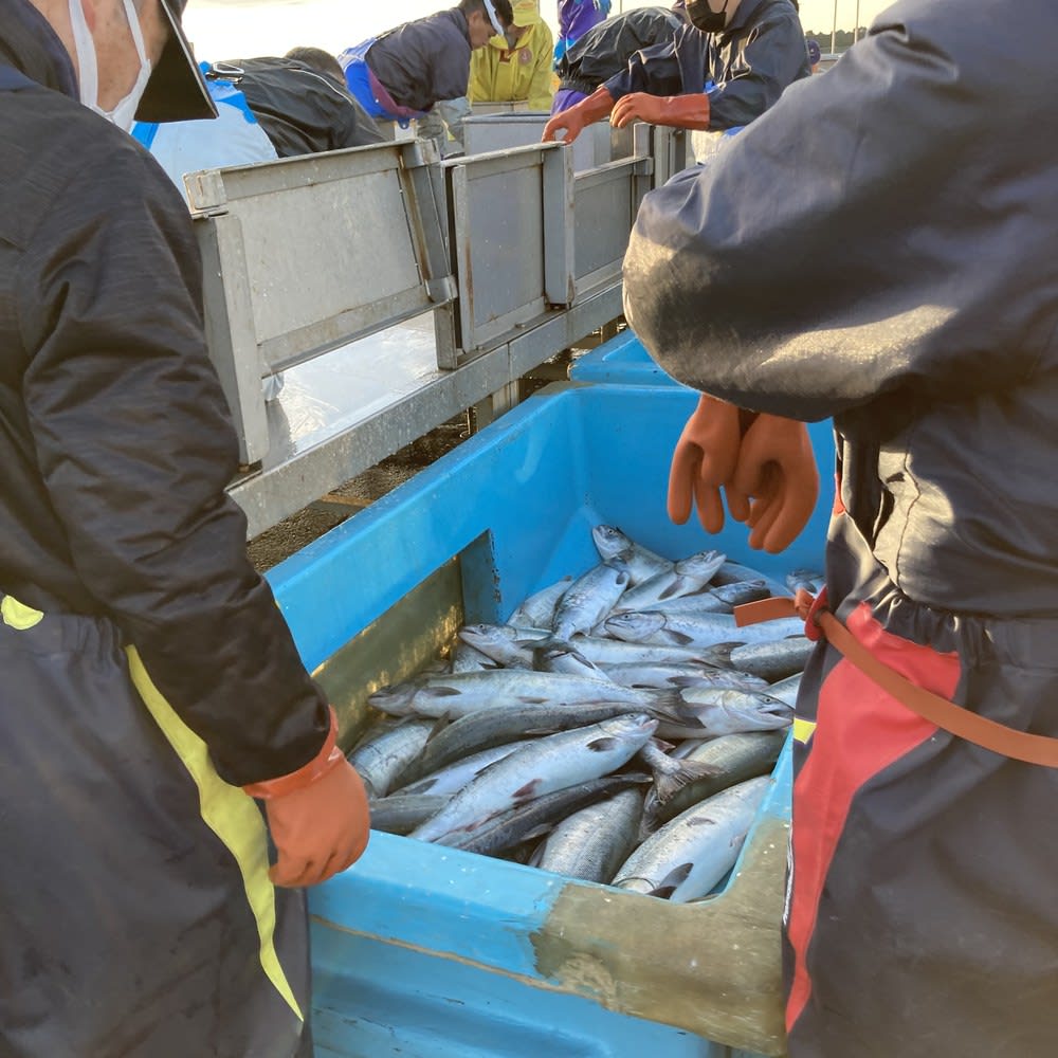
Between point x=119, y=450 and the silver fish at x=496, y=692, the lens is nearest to point x=119, y=450.
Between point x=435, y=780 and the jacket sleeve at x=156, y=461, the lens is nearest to the jacket sleeve at x=156, y=461.
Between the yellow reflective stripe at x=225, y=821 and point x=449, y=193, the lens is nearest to the yellow reflective stripe at x=225, y=821.
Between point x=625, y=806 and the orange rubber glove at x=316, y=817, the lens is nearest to the orange rubber glove at x=316, y=817.
